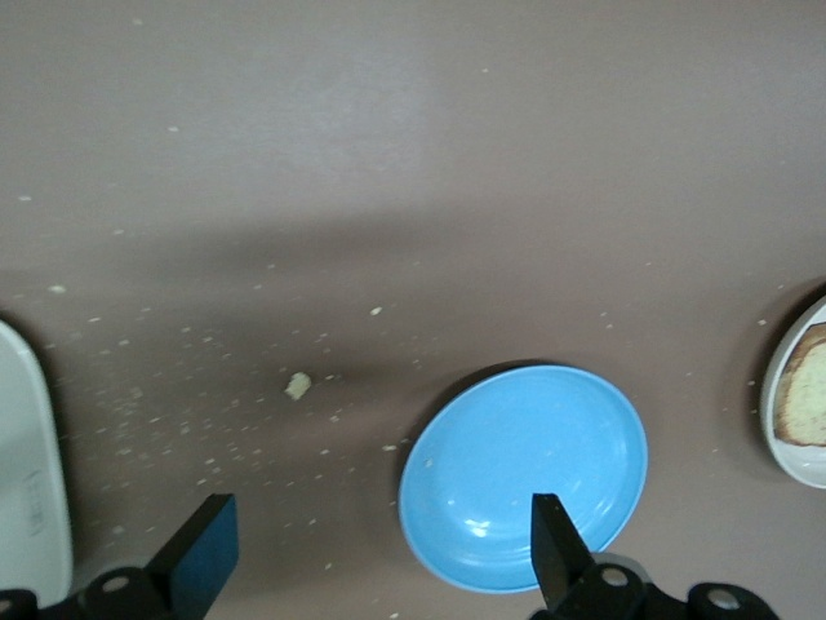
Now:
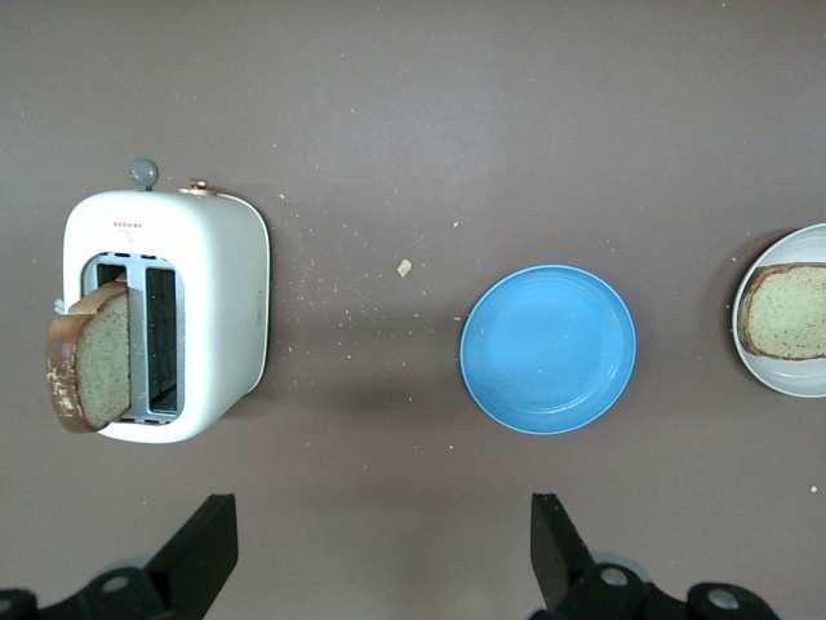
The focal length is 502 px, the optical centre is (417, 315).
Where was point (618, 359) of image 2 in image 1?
[620, 474]
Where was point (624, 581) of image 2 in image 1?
on the gripper
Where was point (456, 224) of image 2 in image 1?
[377, 310]
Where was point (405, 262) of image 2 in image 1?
[300, 377]
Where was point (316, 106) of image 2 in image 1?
[100, 122]
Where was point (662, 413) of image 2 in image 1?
[669, 524]
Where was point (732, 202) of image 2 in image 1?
[764, 245]
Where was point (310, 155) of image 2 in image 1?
[102, 213]
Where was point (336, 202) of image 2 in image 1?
[164, 291]
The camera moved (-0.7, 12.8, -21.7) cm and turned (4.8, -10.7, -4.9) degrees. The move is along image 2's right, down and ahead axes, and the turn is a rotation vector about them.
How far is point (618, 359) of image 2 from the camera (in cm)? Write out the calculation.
Match in image 1: (620, 474)
Lens distortion: small
With the camera's turn undone = (620, 474) rotated by (-4.8, 10.7, 4.9) degrees = (730, 564)
Shift in y = 564 − 359 = 205 px
Pixels from centre = 564 − 315 = 249 px
Depth = (focal length × move down − pixels from centre × move ahead) / shift = (502 × 12.8 − 249 × (-21.7)) / 205 = (6425.6 − (-5403.3)) / 205 = 11828.9 / 205 = 57.7 cm
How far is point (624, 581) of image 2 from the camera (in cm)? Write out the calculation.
Match in image 1: it moves with the camera, so can't triangulate
Depth by eye ≈ 10.1 cm
